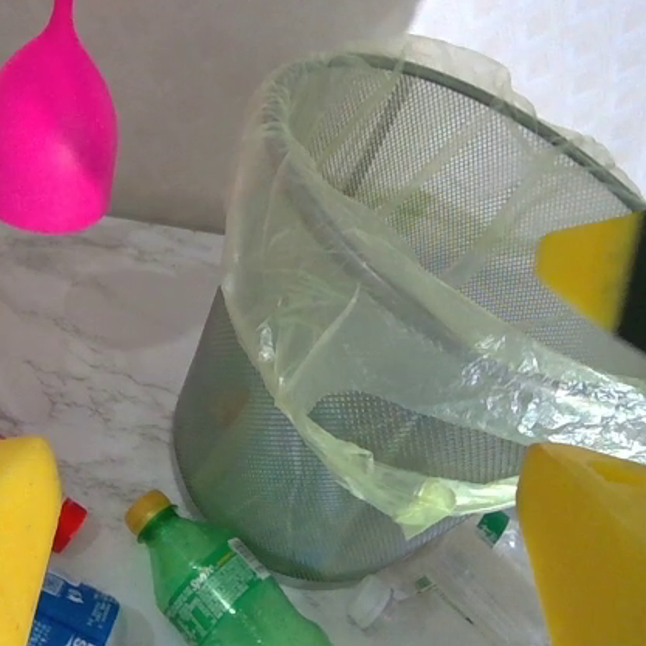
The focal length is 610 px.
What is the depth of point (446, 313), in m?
0.22
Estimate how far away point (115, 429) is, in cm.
45.3
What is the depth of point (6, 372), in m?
0.45
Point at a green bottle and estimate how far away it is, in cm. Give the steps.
Pixel: (220, 598)
Edges: (180, 630), (256, 560)
Apparent size = sqrt((256 - 180)^2 + (630 - 560)^2) = 103 px
True size ≈ 5.8 cm
Depth = focal length * true size / apparent size = 610 * 5.8 / 103 = 34.3 cm
